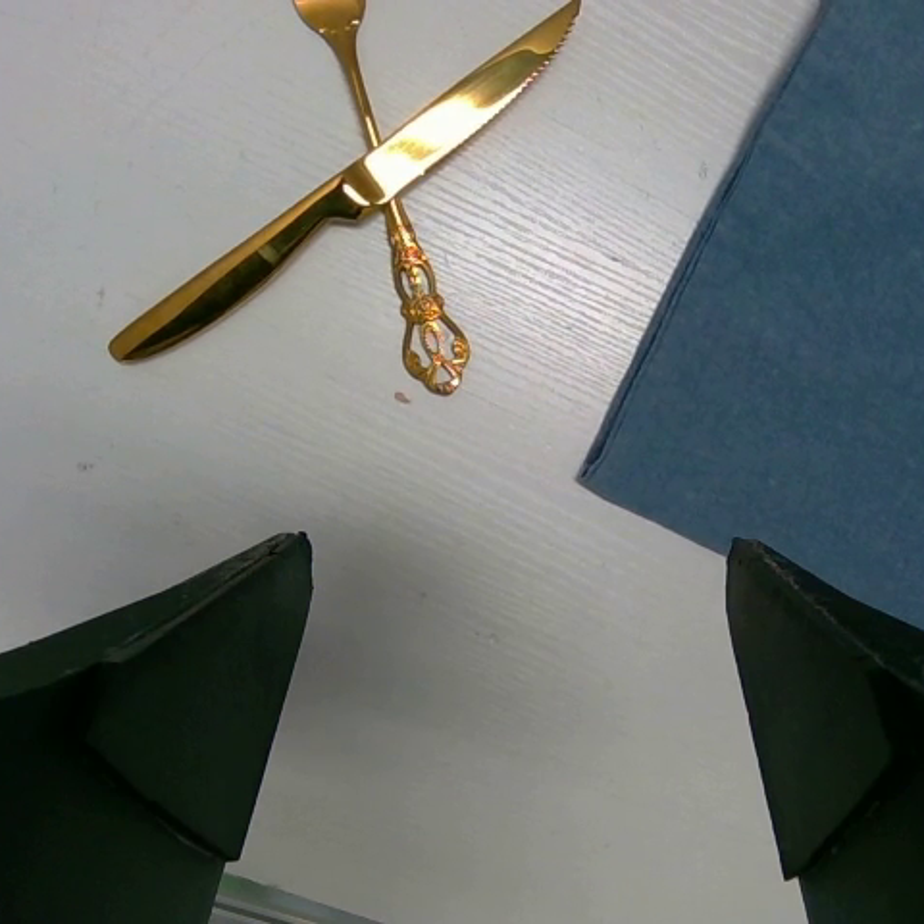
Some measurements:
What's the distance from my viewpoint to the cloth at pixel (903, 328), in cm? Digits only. 32.4
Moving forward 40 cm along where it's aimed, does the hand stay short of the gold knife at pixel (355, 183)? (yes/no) No.
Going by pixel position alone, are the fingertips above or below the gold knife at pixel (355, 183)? Below.
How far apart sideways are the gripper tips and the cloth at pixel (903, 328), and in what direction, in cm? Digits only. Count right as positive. +16.0
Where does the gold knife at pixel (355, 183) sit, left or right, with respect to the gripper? left
